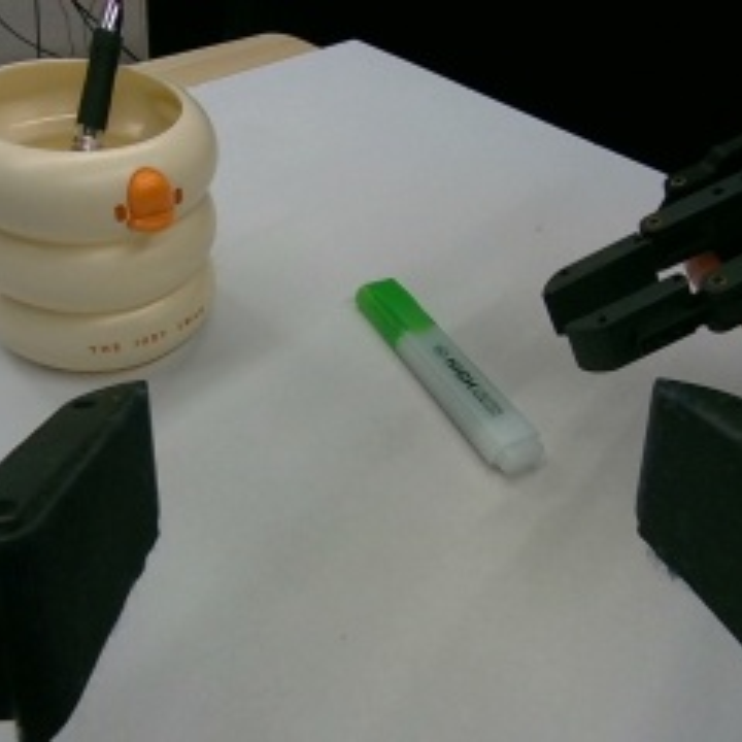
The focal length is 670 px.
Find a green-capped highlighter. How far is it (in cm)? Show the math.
Location: (449, 375)
Endpoints: (429, 394), (468, 360)
Span in pixels = sqrt((468 - 429)^2 + (394 - 360)^2) = 52 px
Actual span: about 2.4 cm
Distance from the camera = focal length * actual span / span in pixels = 670 * 2.4 / 52 = 30.9 cm
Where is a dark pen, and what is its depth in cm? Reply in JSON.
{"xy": [100, 72], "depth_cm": 24.8}
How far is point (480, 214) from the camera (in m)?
0.428
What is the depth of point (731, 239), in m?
0.242
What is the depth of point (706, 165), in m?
0.251
